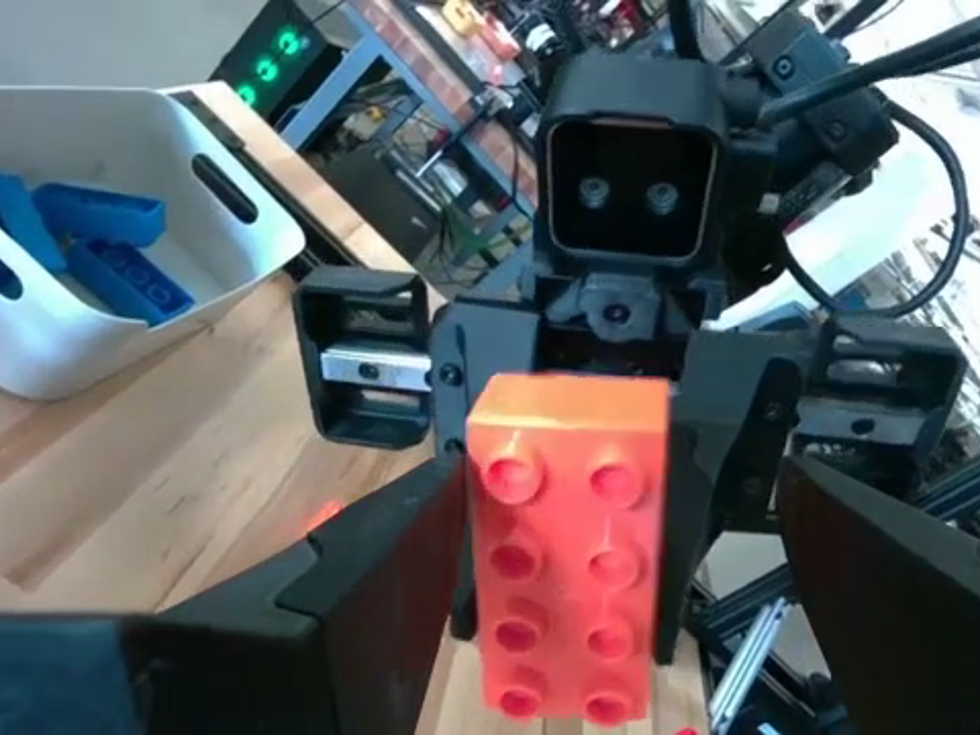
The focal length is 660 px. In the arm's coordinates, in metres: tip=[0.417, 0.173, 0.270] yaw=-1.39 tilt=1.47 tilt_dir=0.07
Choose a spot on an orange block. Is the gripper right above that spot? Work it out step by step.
Orange block: pixel (566, 431)
Where the gripper would land: (594, 518)
Offset right in the image ≈ -0.013 m
Offset up in the image ≈ 0.007 m
Image right, in the arm's axes = (cos(yaw), sin(yaw)) = (cos(-1.39), sin(-1.39)) = (0.180, -0.984)
Image up, in the arm's axes = (-sin(yaw), cos(yaw)) = (0.984, 0.180)
Move = offset right · image right + offset up · image up = -0.013 · (0.180, -0.984) + 0.007 · (0.984, 0.180) = (0.005, 0.014) m
Goal = tip + move = (0.417, 0.173) + (0.005, 0.014) = (0.422, 0.187) m
Distance to move = √(0.005² + 0.014²) = 0.015 m
Lined up (within 0.02 m)? 0.015 < 0.02, so yes
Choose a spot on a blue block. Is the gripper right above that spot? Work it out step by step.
Blue block: pixel (113, 272)
Where the gripper would land: (594, 518)
Offset right in the image ≈ -0.150 m
Offset up in the image ≈ 0.276 m
Image right, in the arm's axes = (cos(yaw), sin(yaw)) = (cos(-1.39), sin(-1.39)) = (0.180, -0.984)
Image up, in the arm's axes = (-sin(yaw), cos(yaw)) = (0.984, 0.180)
Move = offset right · image right + offset up · image up = -0.150 · (0.180, -0.984) + 0.276 · (0.984, 0.180) = (0.245, 0.197) m
Goal = tip + move = (0.417, 0.173) + (0.245, 0.197) = (0.662, 0.370) m
Distance to move = √(0.245² + 0.197²) = 0.314 m
Lined up (within 0.02 m)? 0.314 ≥ 0.02, so no
